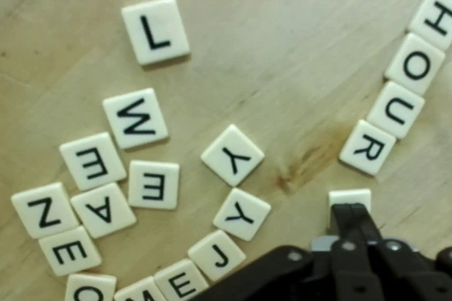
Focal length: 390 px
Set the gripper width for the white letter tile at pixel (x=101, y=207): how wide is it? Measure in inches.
0.8in.
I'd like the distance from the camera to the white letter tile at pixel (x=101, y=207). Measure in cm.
15.2cm.
